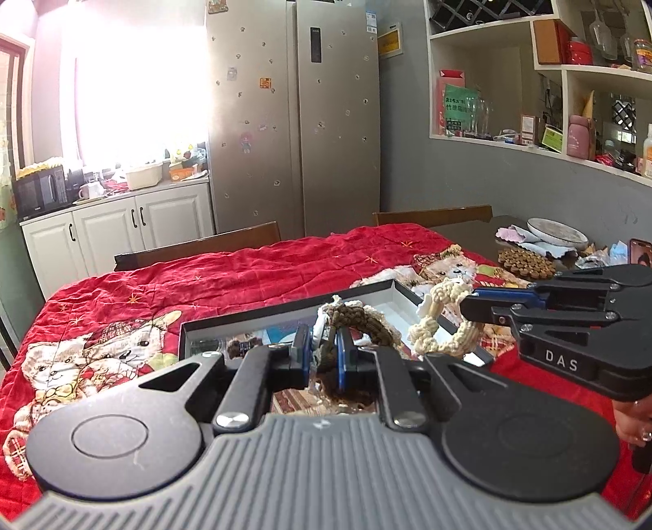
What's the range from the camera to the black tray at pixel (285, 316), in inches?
Roughly 15.9 inches.

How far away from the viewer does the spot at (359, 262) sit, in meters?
Roughly 0.593 meters.

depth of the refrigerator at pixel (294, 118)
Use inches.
Roughly 53.0 inches.

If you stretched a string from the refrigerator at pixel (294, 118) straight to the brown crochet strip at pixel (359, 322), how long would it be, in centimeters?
Roughly 138.8 centimeters.

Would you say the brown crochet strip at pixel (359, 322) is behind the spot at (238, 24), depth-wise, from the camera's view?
No.

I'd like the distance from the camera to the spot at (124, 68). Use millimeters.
Roughly 1483 millimeters.

